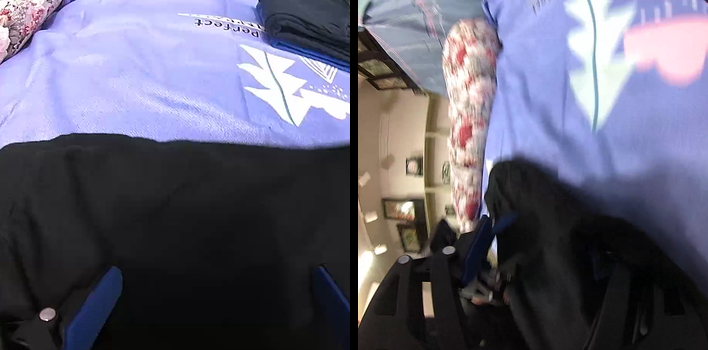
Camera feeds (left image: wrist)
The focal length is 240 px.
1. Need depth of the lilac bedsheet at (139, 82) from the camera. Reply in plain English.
About 23.0 cm from the camera.
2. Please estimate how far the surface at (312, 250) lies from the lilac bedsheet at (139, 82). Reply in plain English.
About 21.7 cm.
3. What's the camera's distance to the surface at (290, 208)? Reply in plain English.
It's 13.3 cm away.
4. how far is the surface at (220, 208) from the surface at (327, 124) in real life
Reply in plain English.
They're about 18.1 cm apart.
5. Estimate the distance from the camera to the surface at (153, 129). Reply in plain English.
Around 19.2 cm.
